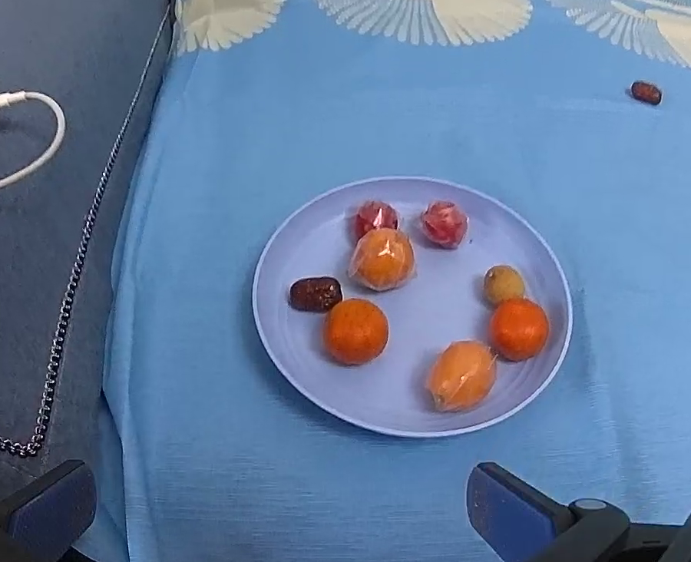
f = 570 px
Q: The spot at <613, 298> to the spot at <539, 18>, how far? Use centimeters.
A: 41.2
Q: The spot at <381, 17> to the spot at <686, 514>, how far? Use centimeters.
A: 57.4
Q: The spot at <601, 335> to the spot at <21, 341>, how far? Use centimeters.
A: 35.3
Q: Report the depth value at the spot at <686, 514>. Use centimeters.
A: 27.7
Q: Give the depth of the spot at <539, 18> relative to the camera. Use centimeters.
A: 61.5
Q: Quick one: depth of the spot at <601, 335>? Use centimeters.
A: 35.2
